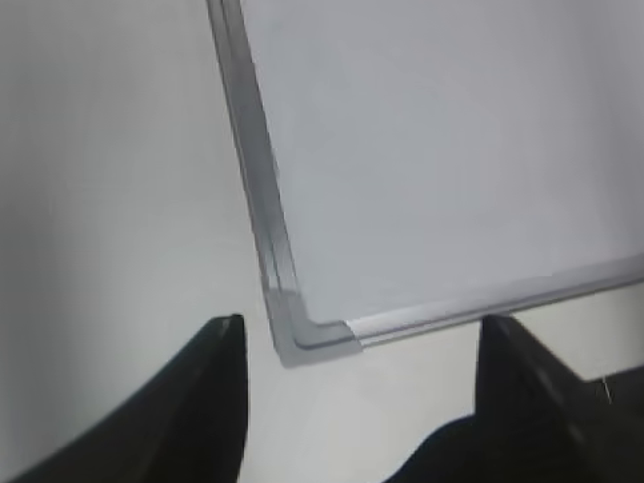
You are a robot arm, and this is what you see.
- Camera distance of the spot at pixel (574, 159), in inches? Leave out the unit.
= 16.4
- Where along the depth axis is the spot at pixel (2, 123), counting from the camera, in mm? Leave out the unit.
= 373
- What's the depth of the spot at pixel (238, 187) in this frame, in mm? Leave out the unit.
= 390
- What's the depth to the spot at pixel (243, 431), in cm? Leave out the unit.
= 11.8
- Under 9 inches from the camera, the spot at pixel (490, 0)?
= No.
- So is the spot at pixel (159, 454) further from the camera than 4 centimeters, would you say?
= Yes.
